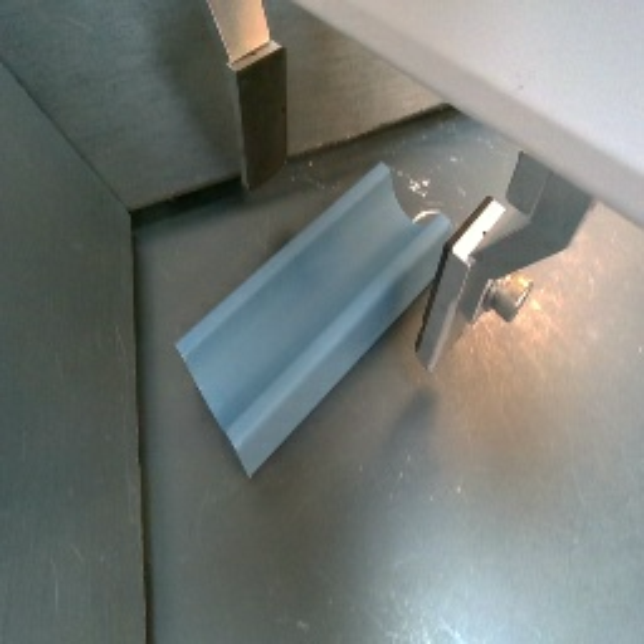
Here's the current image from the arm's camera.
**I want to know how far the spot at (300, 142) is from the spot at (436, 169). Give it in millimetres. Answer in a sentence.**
I get 68 mm.

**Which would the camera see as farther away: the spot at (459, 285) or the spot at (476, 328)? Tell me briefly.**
Looks like the spot at (476, 328).

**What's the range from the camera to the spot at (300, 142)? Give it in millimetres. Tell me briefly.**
187 mm.

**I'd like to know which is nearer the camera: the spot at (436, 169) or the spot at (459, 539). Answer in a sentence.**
The spot at (459, 539) is closest.

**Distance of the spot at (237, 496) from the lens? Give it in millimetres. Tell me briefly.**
Roughly 132 mm from the viewpoint.

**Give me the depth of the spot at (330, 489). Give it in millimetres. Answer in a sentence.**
It's about 131 mm away.

